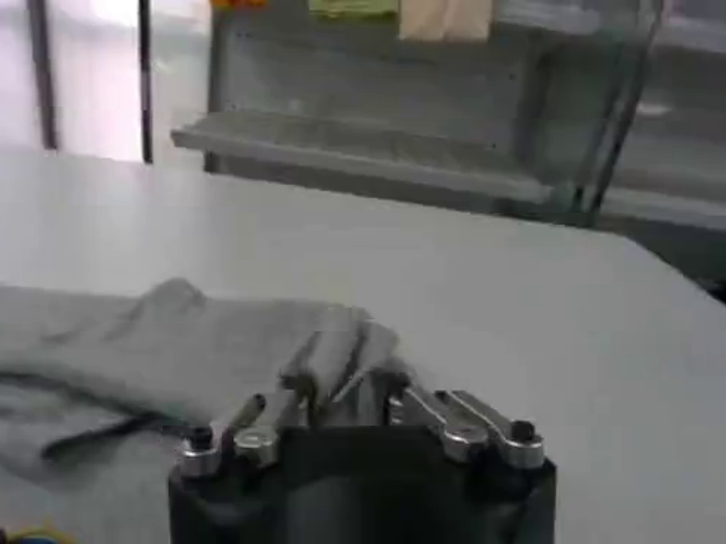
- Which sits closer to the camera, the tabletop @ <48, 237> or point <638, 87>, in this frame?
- It's the tabletop @ <48, 237>.
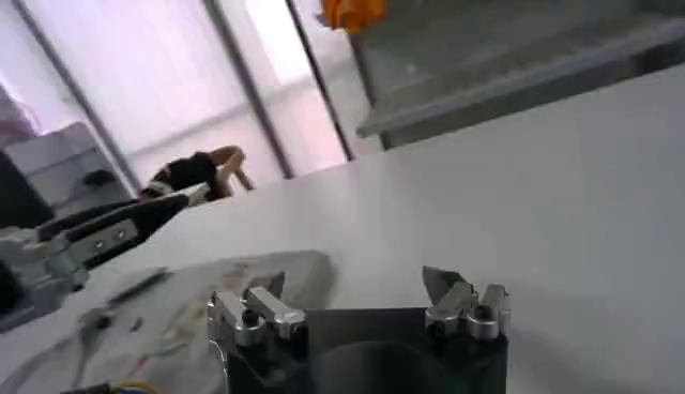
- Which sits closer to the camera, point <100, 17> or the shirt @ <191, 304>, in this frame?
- It's the shirt @ <191, 304>.
